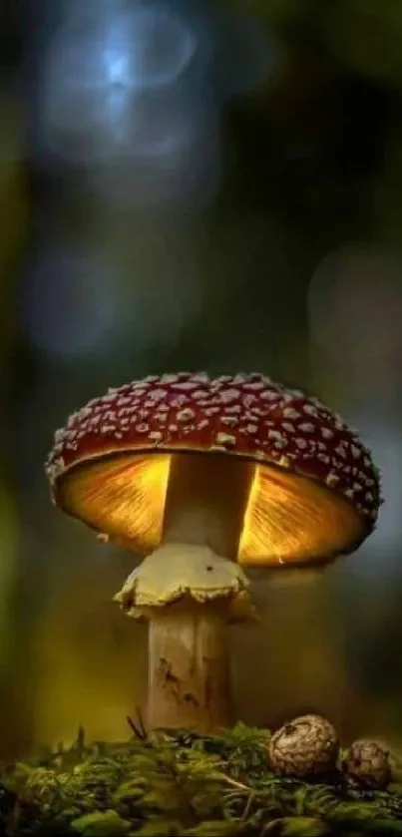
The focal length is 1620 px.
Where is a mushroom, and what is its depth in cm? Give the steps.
Position in the image: (210, 510)
Edge pixels: (157, 725), (243, 375)
Span in the image = √((243 - 157)² + (725 - 375)²) = 360 px
Physical span ≈ 12.1 cm
Depth = focal length · physical span / span in the image = 1620 · 12.1 / 360 = 54.5 cm
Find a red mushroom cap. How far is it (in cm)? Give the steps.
Position in the image: (216, 429)
Edge pixels: (58, 432), (369, 453)
Span in the image = √((369 - 58)² + (453 - 432)²) = 312 px
Physical span ≈ 10.3 cm
Depth = focal length · physical span / span in the image = 1620 · 10.3 / 312 = 53.5 cm
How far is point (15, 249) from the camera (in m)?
0.594
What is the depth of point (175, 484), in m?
0.553
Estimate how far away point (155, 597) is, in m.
0.538
